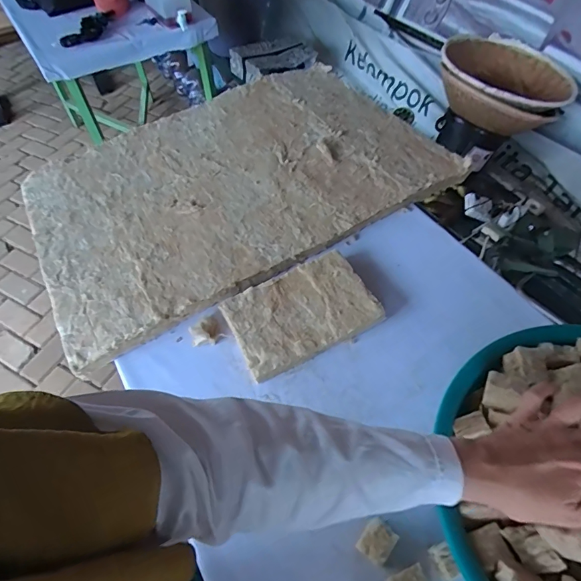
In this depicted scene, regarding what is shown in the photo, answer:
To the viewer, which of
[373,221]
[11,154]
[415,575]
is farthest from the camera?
[11,154]

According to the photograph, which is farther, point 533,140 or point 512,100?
point 533,140

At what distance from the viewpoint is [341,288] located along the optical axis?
0.655m

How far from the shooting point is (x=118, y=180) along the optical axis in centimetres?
83.6

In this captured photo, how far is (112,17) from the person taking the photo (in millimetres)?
1434

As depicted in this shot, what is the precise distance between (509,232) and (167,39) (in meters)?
1.354

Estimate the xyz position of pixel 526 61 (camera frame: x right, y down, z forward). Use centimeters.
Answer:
(81.4, -79.0, 141.5)

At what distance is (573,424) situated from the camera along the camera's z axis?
0.340 metres

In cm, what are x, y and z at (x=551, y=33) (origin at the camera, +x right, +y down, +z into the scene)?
(86.6, -85.1, 136.0)

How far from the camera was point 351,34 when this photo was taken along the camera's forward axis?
6.816ft

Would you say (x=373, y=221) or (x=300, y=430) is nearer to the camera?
(x=300, y=430)

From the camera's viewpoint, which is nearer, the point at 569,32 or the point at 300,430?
the point at 300,430

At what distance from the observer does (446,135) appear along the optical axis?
1452 millimetres

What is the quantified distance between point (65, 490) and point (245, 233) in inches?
22.03

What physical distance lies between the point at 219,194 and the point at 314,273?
0.873 ft

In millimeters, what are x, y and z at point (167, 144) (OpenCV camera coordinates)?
(-269, -319, 898)

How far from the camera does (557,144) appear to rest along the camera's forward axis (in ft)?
4.633

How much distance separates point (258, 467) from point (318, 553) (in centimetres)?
25.6

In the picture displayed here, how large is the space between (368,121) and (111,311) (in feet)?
2.264

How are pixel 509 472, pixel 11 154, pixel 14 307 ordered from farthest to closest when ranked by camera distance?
pixel 11 154 > pixel 14 307 > pixel 509 472

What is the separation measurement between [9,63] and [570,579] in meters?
2.741

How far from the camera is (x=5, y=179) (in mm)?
1909

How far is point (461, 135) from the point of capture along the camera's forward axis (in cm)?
142.1
